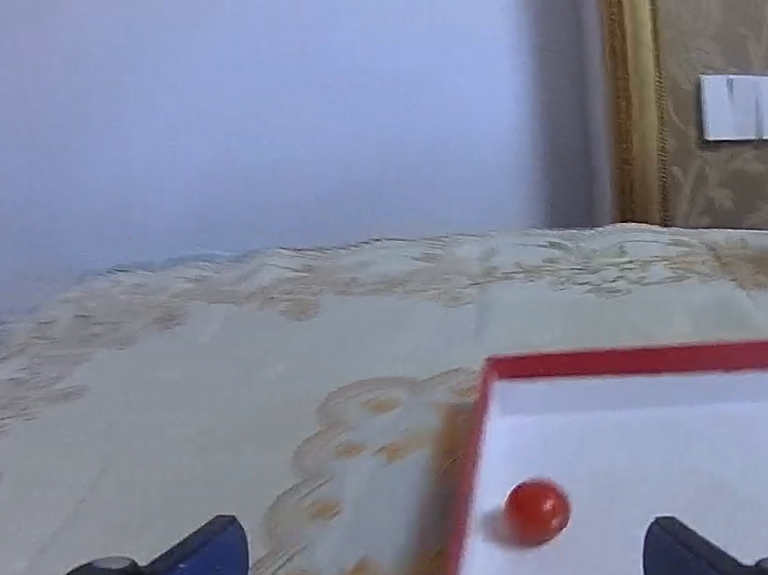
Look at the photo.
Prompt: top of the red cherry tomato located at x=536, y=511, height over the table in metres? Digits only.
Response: 0.026

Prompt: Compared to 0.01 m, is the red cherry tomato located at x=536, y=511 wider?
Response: Yes

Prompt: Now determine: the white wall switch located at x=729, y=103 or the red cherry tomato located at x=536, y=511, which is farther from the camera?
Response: white wall switch

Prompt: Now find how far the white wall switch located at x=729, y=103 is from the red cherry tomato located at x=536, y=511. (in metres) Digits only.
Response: 0.792

